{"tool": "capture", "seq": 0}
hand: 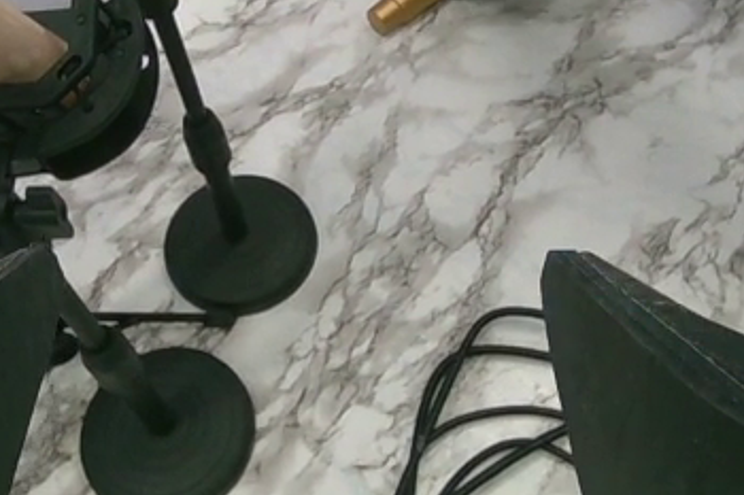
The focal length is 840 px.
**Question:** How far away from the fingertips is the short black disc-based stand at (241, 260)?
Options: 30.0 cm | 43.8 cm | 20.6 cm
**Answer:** 43.8 cm

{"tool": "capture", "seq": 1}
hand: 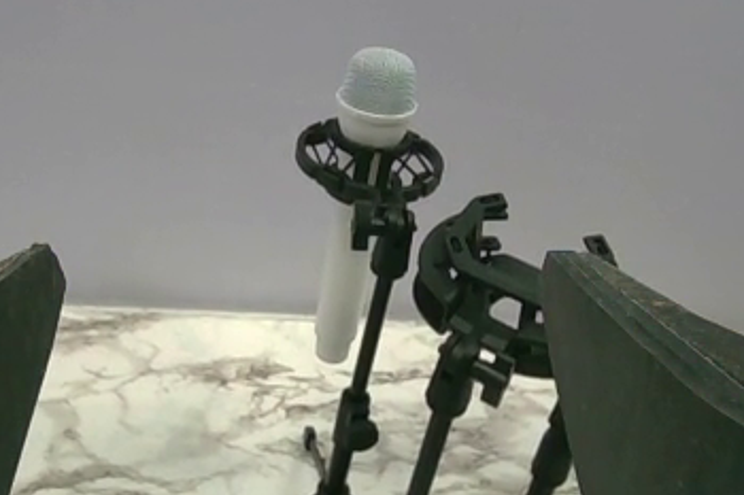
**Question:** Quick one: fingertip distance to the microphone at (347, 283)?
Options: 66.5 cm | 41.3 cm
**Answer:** 41.3 cm

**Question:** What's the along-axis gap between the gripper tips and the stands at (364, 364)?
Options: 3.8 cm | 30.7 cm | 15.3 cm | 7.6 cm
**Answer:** 15.3 cm

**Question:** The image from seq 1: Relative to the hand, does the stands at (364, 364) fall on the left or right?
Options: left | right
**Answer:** right

